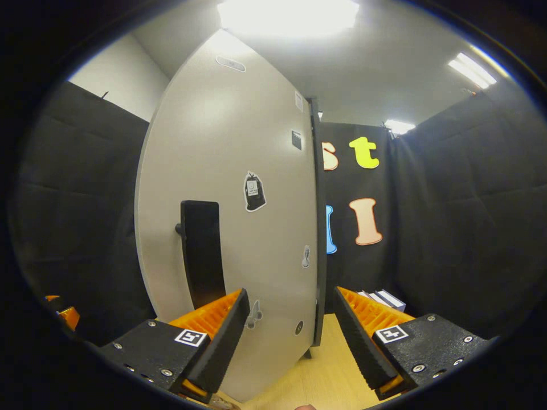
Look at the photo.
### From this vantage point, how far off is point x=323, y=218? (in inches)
15.4 inches

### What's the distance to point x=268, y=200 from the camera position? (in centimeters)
25.5 centimeters

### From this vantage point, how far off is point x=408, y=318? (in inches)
2.6 inches

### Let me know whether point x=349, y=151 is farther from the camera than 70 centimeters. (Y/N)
Y

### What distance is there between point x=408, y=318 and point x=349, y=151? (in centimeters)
119.9 centimeters

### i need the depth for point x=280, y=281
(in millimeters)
262 millimeters

